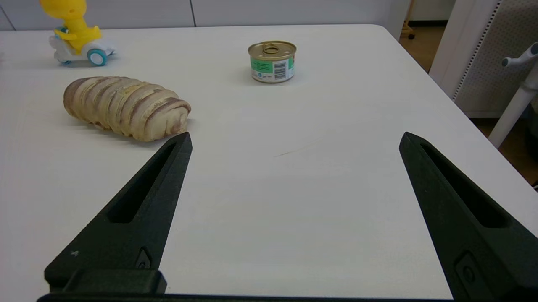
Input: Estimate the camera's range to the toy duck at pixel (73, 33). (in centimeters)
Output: 42.2 centimeters
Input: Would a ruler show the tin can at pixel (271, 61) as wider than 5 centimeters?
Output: yes
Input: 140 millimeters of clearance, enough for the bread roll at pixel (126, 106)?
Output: yes
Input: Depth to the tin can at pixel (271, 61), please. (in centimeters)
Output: 37.6 centimeters
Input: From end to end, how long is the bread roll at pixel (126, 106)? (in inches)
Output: 5.9 inches
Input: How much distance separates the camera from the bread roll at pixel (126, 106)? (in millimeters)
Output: 297 millimeters
